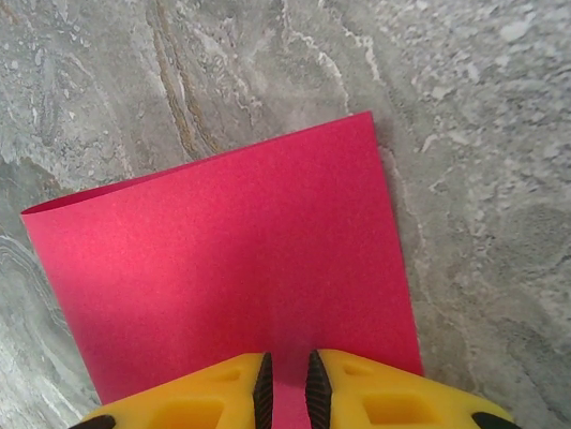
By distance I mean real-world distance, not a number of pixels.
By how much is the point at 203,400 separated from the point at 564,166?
0.069 metres

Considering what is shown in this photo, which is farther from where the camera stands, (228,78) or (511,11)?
(228,78)

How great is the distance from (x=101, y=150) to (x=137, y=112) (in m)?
0.021

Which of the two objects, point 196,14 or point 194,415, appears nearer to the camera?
point 194,415

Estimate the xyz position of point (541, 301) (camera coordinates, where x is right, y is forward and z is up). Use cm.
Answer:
(4.2, 6.8, -1.4)

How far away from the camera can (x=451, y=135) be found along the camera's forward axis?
7.1 centimetres

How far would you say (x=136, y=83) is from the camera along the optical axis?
111mm

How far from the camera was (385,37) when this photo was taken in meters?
0.074

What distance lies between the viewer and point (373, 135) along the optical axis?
0.076 metres

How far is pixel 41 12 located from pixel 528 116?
0.461ft

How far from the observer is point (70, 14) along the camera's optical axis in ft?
0.401

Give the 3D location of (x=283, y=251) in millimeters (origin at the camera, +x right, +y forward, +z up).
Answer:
(0, 83, -7)

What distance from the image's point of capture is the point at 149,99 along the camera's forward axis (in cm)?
11.0

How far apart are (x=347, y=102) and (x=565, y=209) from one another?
4.1 cm

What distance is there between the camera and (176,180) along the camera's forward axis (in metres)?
0.084

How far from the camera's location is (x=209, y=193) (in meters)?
0.083

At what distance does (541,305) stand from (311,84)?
57 millimetres

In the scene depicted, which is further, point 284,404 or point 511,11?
point 284,404

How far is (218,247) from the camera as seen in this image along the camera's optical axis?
0.281 feet

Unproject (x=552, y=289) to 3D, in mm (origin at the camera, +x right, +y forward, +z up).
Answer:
(43, 66, -12)

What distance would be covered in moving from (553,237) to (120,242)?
8.2cm
